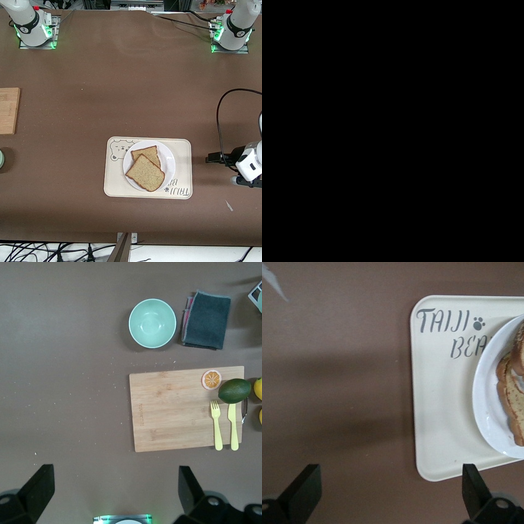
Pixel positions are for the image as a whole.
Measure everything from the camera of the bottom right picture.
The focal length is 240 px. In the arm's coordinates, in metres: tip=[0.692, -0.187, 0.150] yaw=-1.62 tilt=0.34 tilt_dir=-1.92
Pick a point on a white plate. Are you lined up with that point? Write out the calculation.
White plate: at (487, 388)
Spot straight below the gripper: (360, 405)
Error right in the picture: about 0.193 m
Error up in the picture: about 0.004 m
Picture right, in the arm's axes = (cos(yaw), sin(yaw)) = (cos(-1.62), sin(-1.62)) = (-0.049, -0.999)
Picture up, in the arm's axes = (-sin(yaw), cos(yaw)) = (0.999, -0.049)
Move = error right * picture right + error up * picture up = 0.193 * (-0.049, -0.999) + 0.004 * (0.999, -0.049) = (-0.005, -0.193) m
New position = tip + move = (0.692, -0.187) + (-0.005, -0.193) = (0.687, -0.380) m
Length of the move = sqrt((-0.005)^2 + (-0.193)^2) = 0.193 m
Lined up (within 0.02 m)? 0.193 >= 0.02, so no
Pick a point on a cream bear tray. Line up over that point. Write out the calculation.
Cream bear tray: at (443, 412)
Spot straight below the gripper: (360, 405)
Error right in the picture: about 0.119 m
Error up in the picture: about -0.024 m
Picture right, in the arm's axes = (cos(yaw), sin(yaw)) = (cos(-1.62), sin(-1.62)) = (-0.049, -0.999)
Picture up, in the arm's axes = (-sin(yaw), cos(yaw)) = (0.999, -0.049)
Move = error right * picture right + error up * picture up = 0.119 * (-0.049, -0.999) + (-0.024) * (0.999, -0.049) = (-0.030, -0.118) m
New position = tip + move = (0.692, -0.187) + (-0.030, -0.118) = (0.662, -0.305) m
Length of the move = sqrt((-0.030)^2 + (-0.118)^2) = 0.122 m
Lined up before the move (within 0.02 m)? 0.122 >= 0.02, so no
